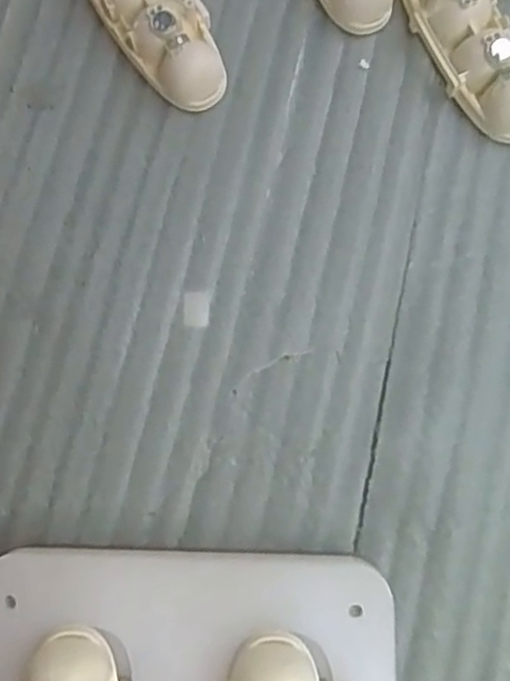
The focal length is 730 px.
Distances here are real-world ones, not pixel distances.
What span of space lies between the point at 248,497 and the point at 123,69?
0.13 m

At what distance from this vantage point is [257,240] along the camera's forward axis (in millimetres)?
206

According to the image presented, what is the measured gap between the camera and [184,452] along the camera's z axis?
7.91 inches

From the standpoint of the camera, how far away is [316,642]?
17.7 cm

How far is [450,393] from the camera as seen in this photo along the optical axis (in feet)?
0.65

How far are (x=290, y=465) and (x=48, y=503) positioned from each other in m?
0.07

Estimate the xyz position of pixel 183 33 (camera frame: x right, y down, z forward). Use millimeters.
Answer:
(-20, -87, 201)

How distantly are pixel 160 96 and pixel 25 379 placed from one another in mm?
90

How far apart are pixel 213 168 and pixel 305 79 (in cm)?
3.9

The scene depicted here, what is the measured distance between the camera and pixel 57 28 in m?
0.21

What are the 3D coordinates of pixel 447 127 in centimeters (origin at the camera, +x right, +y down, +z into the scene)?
(5.7, -6.3, 21.1)

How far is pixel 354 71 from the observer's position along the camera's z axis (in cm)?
21.3

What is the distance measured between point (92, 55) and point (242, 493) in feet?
0.44

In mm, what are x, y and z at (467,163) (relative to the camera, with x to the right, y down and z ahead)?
(62, -52, 210)

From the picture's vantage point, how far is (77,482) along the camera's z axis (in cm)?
19.9

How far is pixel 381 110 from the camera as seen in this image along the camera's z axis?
0.692 ft

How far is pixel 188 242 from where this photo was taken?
0.675 feet

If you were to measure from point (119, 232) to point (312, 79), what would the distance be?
73mm
